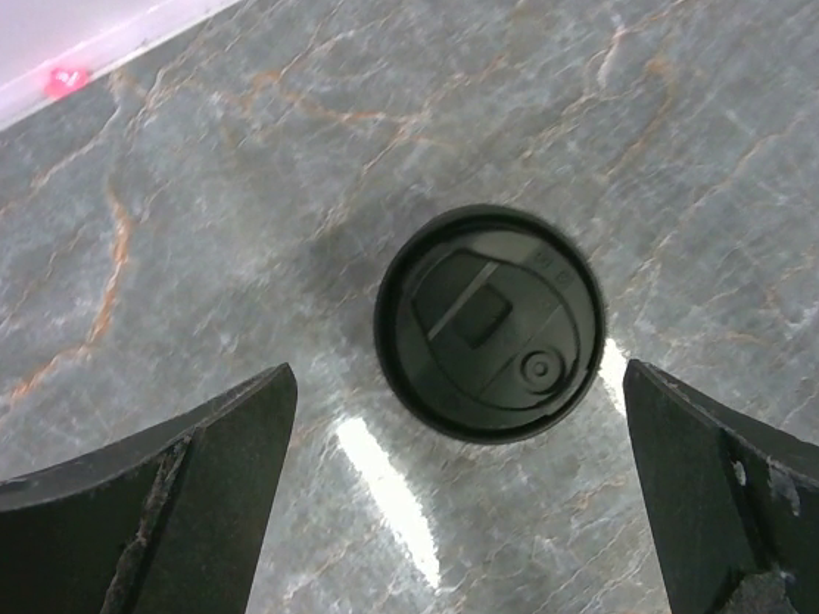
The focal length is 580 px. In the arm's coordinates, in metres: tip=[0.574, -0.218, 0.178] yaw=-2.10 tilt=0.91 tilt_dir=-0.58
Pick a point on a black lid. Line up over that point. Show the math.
Black lid: pixel (491, 307)
Spot straight below the gripper: (451, 363)
Error right in the image ≈ 0.014 m
Error up in the image ≈ 0.020 m
Image right, in the arm's axes = (cos(yaw), sin(yaw)) = (cos(-2.10), sin(-2.10)) = (-0.505, -0.863)
Image up, in the arm's axes = (-sin(yaw), cos(yaw)) = (0.863, -0.505)
Move = error right * image right + error up * image up = 0.014 * (-0.505, -0.863) + 0.020 * (0.863, -0.505) = (0.010, -0.022) m
Target = tip + move = (0.574, -0.218) + (0.010, -0.022) = (0.584, -0.240) m
Length of the move = sqrt(0.010^2 + (-0.022)^2) = 0.024 m
Already lined up (within 0.02 m)? 0.024 >= 0.02, so no
